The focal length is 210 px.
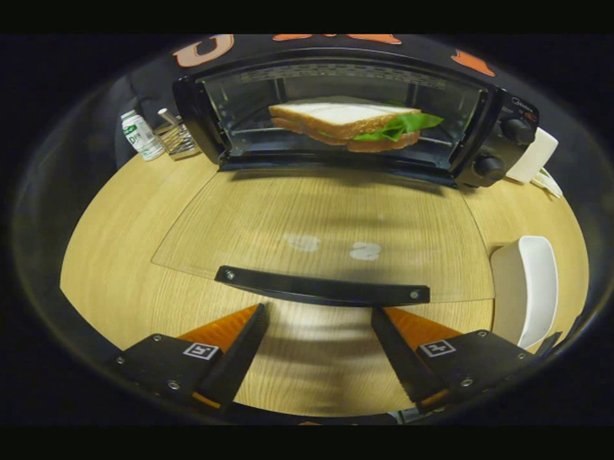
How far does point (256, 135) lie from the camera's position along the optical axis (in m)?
0.229

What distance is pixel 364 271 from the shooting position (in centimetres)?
17.4

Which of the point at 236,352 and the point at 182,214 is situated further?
the point at 182,214

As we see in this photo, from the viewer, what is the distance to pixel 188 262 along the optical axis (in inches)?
7.94

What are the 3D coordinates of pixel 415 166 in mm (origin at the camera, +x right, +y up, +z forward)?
(119, 83, 201)

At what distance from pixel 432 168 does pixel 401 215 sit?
0.075 m

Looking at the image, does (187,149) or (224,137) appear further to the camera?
(187,149)

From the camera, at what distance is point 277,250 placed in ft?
0.648

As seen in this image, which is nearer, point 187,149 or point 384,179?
point 384,179

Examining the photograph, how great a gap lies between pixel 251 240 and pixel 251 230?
0.044ft

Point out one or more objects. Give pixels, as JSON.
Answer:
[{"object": "metal rack", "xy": [179, 139]}, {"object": "black toaster oven", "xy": [485, 127]}, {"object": "white dish", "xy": [527, 287]}, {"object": "sandwich", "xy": [345, 121]}]

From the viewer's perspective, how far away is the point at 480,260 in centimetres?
15.9

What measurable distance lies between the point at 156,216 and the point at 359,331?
317 millimetres

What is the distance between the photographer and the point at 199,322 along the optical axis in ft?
0.520

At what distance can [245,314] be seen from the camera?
0.134m

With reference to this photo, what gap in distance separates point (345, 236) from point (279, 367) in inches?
5.84

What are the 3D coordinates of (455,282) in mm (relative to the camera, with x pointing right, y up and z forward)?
(137, -55, 153)

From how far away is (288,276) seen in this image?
6.52 inches
